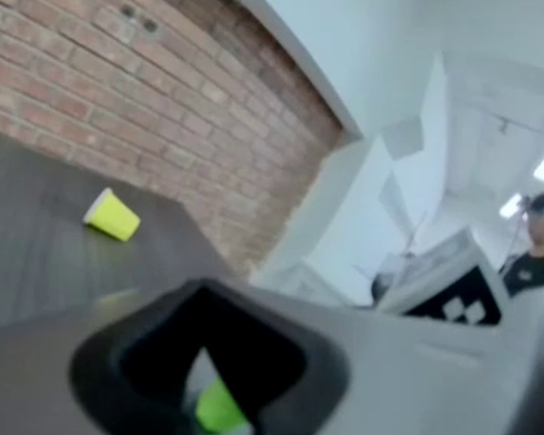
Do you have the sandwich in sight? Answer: nope
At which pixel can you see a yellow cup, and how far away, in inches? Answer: (112, 217), 12.7 inches
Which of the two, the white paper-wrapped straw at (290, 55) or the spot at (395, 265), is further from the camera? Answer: I can't see the white paper-wrapped straw here.
